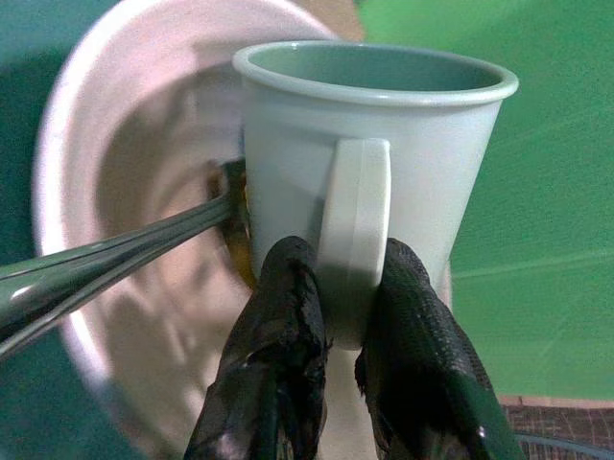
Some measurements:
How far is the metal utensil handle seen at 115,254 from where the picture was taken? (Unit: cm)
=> about 8.6 centimetres
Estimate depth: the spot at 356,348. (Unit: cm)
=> about 7.9 centimetres
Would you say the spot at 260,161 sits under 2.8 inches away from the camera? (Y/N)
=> N
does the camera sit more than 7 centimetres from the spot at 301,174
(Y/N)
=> Y
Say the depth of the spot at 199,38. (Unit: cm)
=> about 13.4 centimetres
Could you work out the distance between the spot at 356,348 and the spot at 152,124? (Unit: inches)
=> about 3.7 inches
